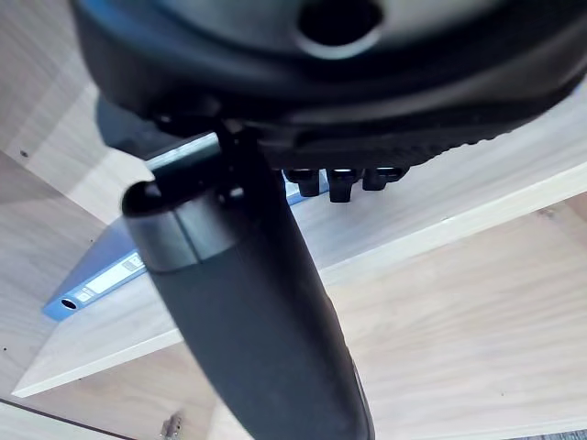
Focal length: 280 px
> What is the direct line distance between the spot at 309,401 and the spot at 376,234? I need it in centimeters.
9.1 cm
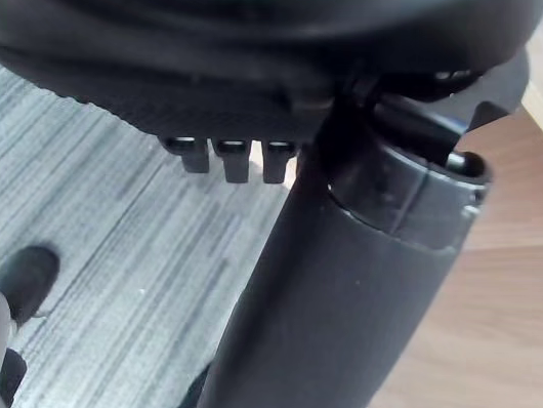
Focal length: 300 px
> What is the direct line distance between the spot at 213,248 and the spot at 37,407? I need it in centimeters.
35.6 cm
